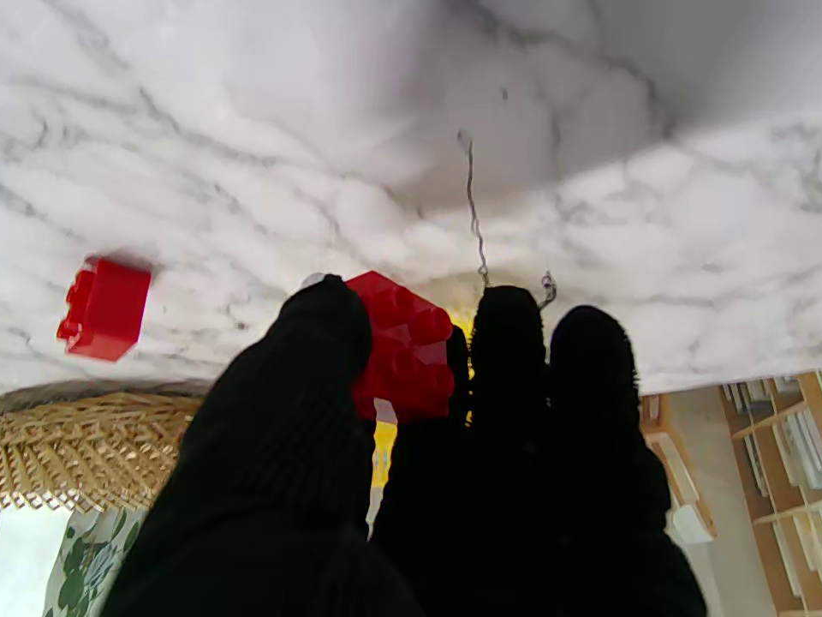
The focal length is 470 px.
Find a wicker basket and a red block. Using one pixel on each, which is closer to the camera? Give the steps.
Wicker basket: pixel (82, 452), depth ≈ 31.5 cm
Red block: pixel (105, 298), depth ≈ 18.0 cm
Compare the depths: 18.0 < 31.5
Answer: red block
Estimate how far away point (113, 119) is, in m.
0.123
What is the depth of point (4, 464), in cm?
32.3
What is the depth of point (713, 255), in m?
0.196
